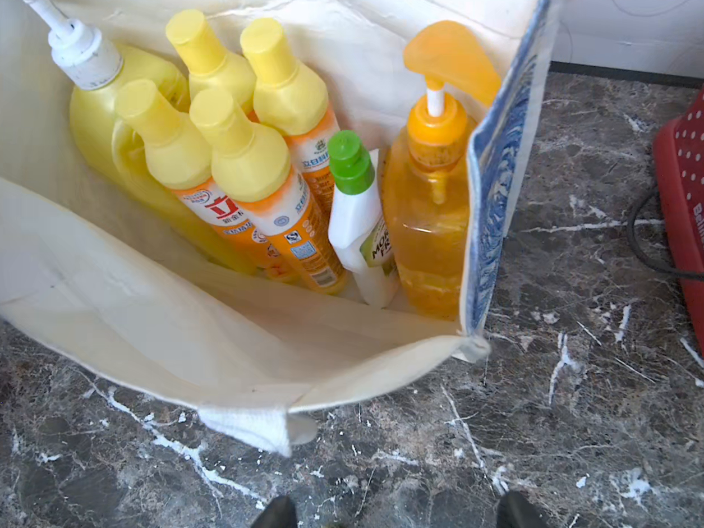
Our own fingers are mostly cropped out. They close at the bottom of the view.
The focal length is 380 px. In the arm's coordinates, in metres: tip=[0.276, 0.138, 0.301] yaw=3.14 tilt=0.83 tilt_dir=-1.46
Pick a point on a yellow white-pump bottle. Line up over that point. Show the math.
Yellow white-pump bottle: pixel (425, 179)
Spot straight below the gripper: (435, 470)
Error right in the image ≈ 0.005 m, after correcting for the viewing angle (in raw pixels, the point is left of the landing spot)
Error up in the image ≈ 0.162 m
Image right, in the arm's axes = (cos(yaw), sin(yaw)) = (cos(3.14), sin(3.14)) = (-1.000, 0.002)
Image up, in the arm's axes = (-sin(yaw), cos(yaw)) = (-0.002, -1.000)
Move = error right × image right + error up × image up = 0.005 × (-1.000, 0.002) + 0.162 × (-0.002, -1.000) = (-0.005, -0.162) m
Target = tip + move = (0.276, 0.138) + (-0.005, -0.162) = (0.271, -0.024) m
Length of the move = √((-0.005)² + (-0.162)²) = 0.162 m
Lined up to begin with (within 0.02 m)? 0.162 ≥ 0.02, so no
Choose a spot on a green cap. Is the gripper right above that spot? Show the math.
Green cap: pixel (350, 160)
Spot straight below the gripper: (435, 470)
Error right in the image ≈ -0.044 m
Error up in the image ≈ 0.183 m
Image right, in the arm's axes = (cos(yaw), sin(yaw)) = (cos(3.14), sin(3.14)) = (-1.000, 0.002)
Image up, in the arm's axes = (-sin(yaw), cos(yaw)) = (-0.002, -1.000)
Move = error right × image right + error up × image up = -0.044 × (-1.000, 0.002) + 0.183 × (-0.002, -1.000) = (0.044, -0.183) m
Target = tip + move = (0.276, 0.138) + (0.044, -0.183) = (0.320, -0.045) m
Length of the move = √(0.044² + (-0.183)²) = 0.188 m
Lined up (within 0.02 m)? 0.188 ≥ 0.02, so no
